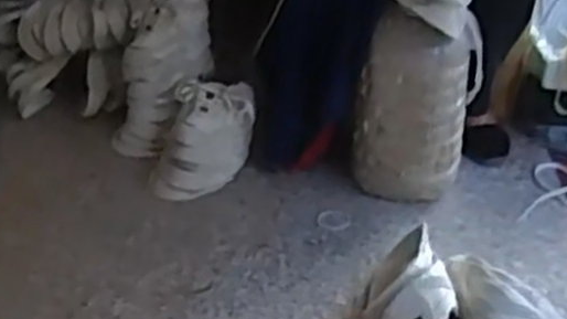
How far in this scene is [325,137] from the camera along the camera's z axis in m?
1.544

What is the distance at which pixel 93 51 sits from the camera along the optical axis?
1.760 meters

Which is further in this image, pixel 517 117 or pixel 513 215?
pixel 517 117

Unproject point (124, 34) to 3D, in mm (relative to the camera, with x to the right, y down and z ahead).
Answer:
(-328, -258, 1719)

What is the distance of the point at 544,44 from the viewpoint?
1788mm

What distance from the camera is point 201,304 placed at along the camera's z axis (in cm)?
126.0

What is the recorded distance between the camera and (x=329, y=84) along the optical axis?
1.506 meters

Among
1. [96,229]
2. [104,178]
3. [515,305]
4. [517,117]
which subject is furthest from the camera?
[517,117]

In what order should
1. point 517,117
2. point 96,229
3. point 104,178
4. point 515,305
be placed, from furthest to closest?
point 517,117 → point 104,178 → point 96,229 → point 515,305

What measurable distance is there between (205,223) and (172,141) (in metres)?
0.238

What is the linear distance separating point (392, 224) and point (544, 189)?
0.307 meters

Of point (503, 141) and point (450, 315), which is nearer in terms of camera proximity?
point (450, 315)

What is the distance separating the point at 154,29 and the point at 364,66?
1.484 ft

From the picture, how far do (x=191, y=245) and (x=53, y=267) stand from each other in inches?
8.87

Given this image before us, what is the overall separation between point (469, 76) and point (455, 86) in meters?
0.058

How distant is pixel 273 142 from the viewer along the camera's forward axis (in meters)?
1.626

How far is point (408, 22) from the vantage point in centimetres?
138.0

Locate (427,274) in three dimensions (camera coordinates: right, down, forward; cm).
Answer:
(18.6, 15.1, 115.2)

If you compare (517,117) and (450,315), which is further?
(517,117)

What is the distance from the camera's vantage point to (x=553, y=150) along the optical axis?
5.489ft

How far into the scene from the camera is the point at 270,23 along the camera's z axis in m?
1.717

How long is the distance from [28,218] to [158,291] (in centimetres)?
29.6

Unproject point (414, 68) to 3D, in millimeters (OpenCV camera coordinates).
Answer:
(208, -146, 1411)
